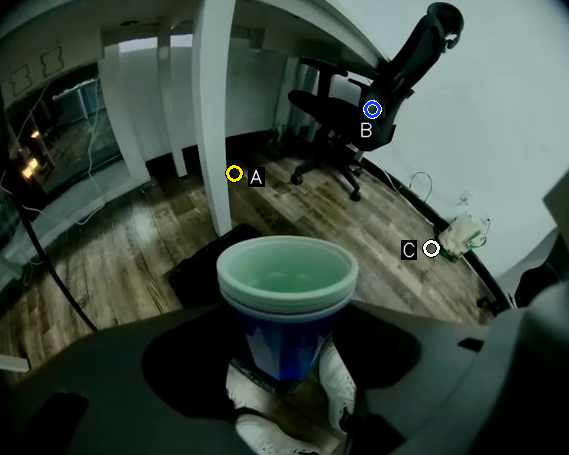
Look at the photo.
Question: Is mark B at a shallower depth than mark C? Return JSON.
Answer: {"value": true}

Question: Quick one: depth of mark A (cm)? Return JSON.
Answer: {"value_cm": 87.4}

